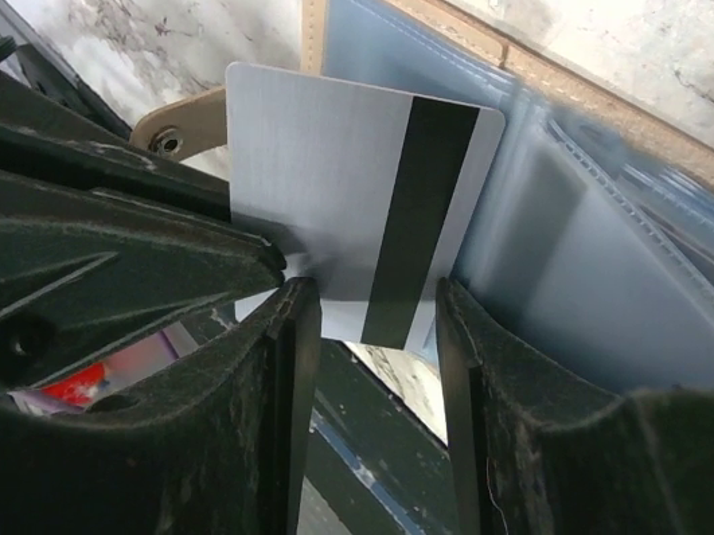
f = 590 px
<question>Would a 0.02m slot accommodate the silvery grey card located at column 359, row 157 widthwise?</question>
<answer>nope</answer>
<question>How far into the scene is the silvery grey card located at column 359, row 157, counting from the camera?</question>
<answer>122mm</answer>
